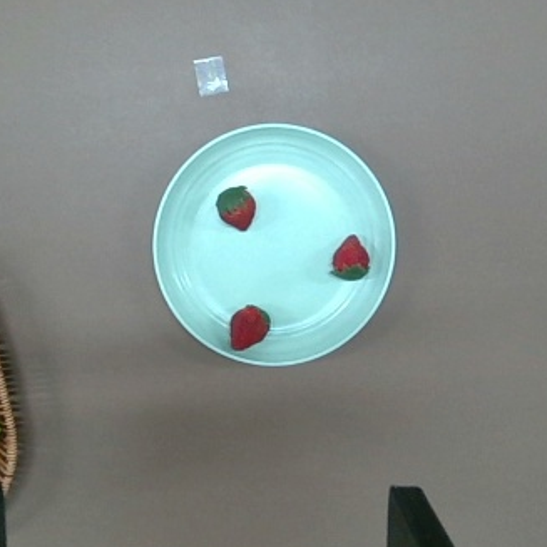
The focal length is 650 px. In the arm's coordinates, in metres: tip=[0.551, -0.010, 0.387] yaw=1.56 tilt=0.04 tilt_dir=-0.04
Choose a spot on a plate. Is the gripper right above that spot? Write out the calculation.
Plate: pixel (199, 285)
Going straight down, the gripper lands at: (228, 272)
Error right in the image ≈ -0.024 m
Error up in the image ≈ -0.010 m
Image right, in the arm's axes = (cos(yaw), sin(yaw)) = (cos(1.56), sin(1.56)) = (0.011, 1.000)
Image up, in the arm's axes = (-sin(yaw), cos(yaw)) = (-1.000, 0.011)
Move = error right × image right + error up × image up = -0.024 × (0.011, 1.000) + (-0.010) × (-1.000, 0.011) = (0.010, -0.024) m
Goal = tip + move = (0.551, -0.010) + (0.010, -0.024) = (0.561, -0.034) m
Distance to move = √(0.010² + (-0.024)²) = 0.026 m
Lined up (within 0.02 m)? 0.026 ≥ 0.02, so no
